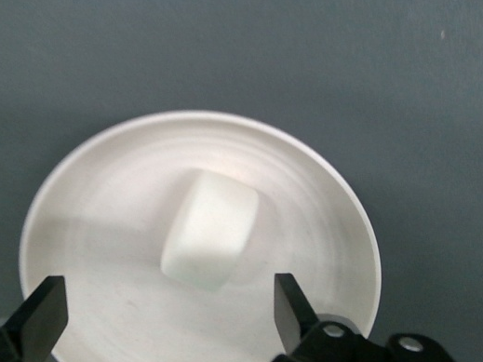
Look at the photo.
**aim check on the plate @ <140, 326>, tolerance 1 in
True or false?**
false

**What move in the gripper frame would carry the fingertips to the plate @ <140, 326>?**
1.0 in to the left, 1.9 in down, 2.4 in forward

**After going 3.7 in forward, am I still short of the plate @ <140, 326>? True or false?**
false

